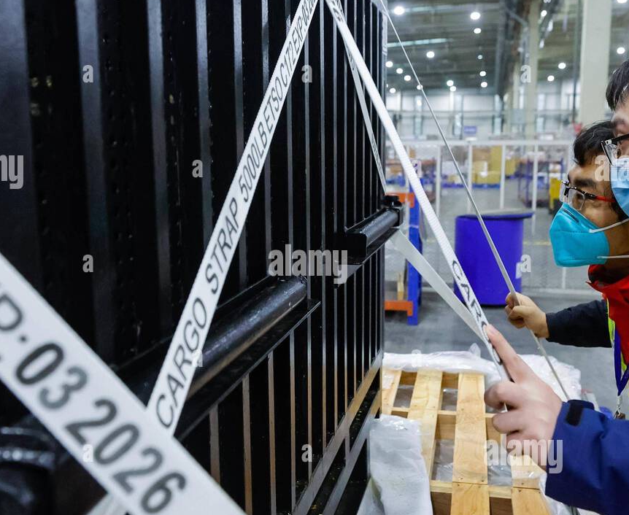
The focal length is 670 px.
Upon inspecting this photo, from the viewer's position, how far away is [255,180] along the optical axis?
1428 mm

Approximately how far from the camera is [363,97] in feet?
8.70

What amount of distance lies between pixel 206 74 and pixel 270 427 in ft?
3.14

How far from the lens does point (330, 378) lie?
2613 millimetres

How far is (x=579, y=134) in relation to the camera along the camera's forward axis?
2.91 meters

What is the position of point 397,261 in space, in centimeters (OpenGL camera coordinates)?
(110, -6, -892)

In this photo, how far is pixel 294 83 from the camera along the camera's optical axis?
6.61 feet

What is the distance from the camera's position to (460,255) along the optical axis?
809 centimetres

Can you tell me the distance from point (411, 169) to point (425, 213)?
0.49ft

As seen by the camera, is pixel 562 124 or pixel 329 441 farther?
pixel 562 124

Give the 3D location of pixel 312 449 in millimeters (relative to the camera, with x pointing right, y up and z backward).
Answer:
(-7, -680, -2320)

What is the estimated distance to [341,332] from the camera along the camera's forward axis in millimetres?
2828

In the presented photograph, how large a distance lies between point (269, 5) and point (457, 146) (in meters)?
13.1

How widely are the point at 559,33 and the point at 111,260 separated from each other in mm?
27227

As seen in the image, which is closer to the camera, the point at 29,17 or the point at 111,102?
the point at 29,17

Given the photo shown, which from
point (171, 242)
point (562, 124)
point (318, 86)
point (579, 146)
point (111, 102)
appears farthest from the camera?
point (562, 124)

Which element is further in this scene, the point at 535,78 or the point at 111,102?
the point at 535,78

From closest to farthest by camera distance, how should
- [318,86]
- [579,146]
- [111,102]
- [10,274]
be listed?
[10,274], [111,102], [318,86], [579,146]

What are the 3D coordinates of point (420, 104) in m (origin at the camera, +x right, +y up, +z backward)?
(5.89, 8.45, -37.76)

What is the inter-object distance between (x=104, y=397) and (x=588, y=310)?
115 inches

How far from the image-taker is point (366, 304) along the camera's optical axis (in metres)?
3.40

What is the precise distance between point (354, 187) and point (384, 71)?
1055 millimetres

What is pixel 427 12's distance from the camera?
22054 millimetres
